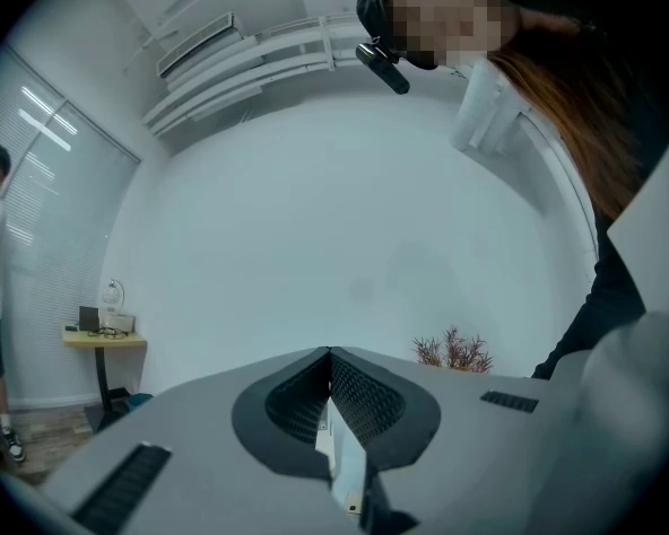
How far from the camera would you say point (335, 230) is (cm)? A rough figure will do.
~76 centimetres.
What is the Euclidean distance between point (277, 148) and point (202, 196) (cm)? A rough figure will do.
~64 centimetres.
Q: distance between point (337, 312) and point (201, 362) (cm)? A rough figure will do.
~79 centimetres.
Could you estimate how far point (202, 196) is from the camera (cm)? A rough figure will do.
~98 centimetres.
